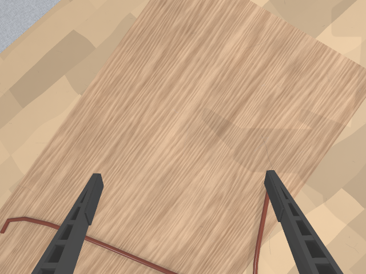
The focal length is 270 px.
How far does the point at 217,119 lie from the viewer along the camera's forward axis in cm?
33.0

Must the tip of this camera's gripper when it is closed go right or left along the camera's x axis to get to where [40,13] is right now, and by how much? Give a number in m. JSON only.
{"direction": "left", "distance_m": 0.566}

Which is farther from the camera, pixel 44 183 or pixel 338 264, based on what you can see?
pixel 44 183

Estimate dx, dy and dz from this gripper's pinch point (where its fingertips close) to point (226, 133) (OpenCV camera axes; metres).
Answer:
(0.053, -0.032, 0.149)

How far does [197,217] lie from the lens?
0.321 m

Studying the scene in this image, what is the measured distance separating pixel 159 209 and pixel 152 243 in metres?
0.041

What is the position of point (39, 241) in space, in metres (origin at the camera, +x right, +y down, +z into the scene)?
(-0.182, 0.132, 0.340)

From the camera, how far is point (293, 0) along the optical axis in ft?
1.093

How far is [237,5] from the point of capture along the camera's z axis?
13.40 inches

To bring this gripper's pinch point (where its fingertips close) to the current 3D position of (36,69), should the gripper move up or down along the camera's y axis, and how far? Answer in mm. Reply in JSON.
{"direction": "up", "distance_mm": 118}

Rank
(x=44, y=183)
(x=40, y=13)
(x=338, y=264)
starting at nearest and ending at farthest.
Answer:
(x=338, y=264) → (x=44, y=183) → (x=40, y=13)

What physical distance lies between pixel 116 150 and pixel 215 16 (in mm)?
211

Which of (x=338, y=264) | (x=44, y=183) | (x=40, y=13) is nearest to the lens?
(x=338, y=264)

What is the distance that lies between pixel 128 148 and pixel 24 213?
0.159 m

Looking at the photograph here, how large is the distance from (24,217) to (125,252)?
0.454 feet

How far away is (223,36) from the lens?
0.339 meters

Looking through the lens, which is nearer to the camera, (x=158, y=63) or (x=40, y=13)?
(x=158, y=63)

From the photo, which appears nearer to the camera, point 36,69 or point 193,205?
point 193,205

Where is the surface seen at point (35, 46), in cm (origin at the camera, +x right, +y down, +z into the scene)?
(-20.1, -12.2, 36.7)

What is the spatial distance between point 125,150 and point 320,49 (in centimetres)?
26.7

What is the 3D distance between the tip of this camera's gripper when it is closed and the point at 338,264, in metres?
0.241

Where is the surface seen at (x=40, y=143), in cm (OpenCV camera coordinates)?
(-18.6, 0.9, 35.3)

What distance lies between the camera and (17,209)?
347mm

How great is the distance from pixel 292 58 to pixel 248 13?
0.078 metres

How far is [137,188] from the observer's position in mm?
333

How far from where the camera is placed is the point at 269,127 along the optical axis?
12.68 inches

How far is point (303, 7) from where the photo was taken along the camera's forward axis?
1.086 ft
